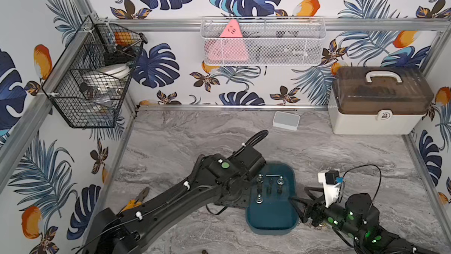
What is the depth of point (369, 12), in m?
0.940
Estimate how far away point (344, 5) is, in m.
0.918
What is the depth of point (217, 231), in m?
0.899
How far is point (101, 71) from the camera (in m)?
0.801
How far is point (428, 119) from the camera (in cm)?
108.6
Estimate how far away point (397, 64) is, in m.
1.096
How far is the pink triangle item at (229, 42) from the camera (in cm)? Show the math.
Edge pixels: (229, 22), (229, 61)
Physical size ≈ 12.3 cm
Size in the image = 61 − 22 = 39 px
Focal length ≈ 280 px
Distance = focal length × physical size / size in the image = 280 × 12.3 / 39 = 88.3 cm
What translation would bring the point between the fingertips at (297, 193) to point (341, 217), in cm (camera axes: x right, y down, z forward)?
9.4, 4.2, -10.7
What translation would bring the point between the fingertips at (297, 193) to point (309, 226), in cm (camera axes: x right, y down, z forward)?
5.5, 12.6, 9.5
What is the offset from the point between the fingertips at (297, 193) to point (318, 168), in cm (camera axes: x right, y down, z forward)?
11.4, -4.8, 22.8
